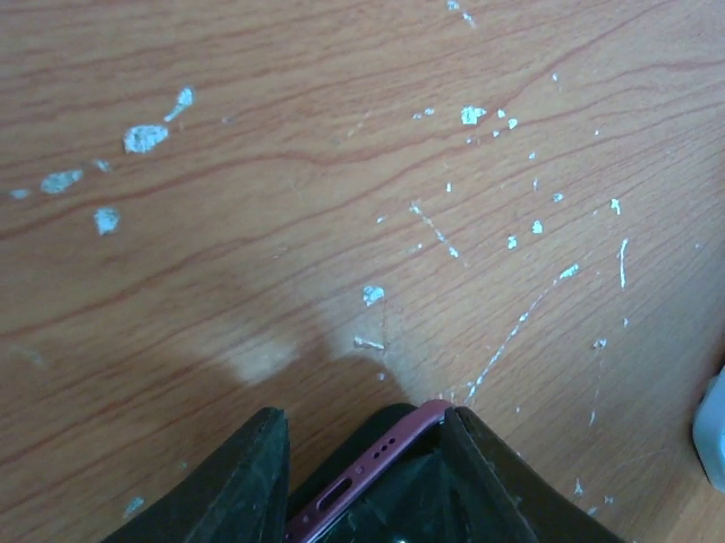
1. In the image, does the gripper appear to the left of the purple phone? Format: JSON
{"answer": false}
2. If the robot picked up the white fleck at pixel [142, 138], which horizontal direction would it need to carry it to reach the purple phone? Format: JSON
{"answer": "right"}
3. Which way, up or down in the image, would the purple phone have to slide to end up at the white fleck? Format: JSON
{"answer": "up"}
